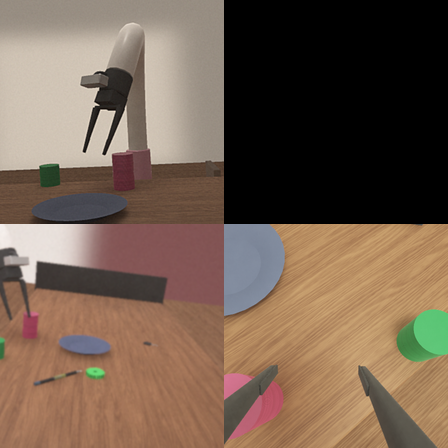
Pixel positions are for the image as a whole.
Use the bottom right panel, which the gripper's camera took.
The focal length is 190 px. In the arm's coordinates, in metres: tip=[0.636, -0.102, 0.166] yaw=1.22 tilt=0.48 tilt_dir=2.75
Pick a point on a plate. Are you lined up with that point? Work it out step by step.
Plate: pixel (227, 267)
Where the gripper would land: (320, 376)
Offset right in the picture ≈ -0.132 m
Offset up in the picture ≈ 0.145 m
Picture right, in the arm's axes = (cos(yaw), sin(yaw)) = (cos(1.22), sin(1.22)) = (0.344, 0.939)
Picture up, in the arm's axes = (-sin(yaw), cos(yaw)) = (-0.939, 0.344)
Move = offset right * picture right + offset up * picture up = -0.132 * (0.344, 0.939) + 0.145 * (-0.939, 0.344) = (-0.182, -0.074) m
Goal = tip + move = (0.636, -0.102) + (-0.182, -0.074) = (0.454, -0.176) m
Length of the move = sqrt((-0.182)^2 + (-0.074)^2) = 0.196 m
Lined up (within 0.02 m)? 0.196 >= 0.02, so no
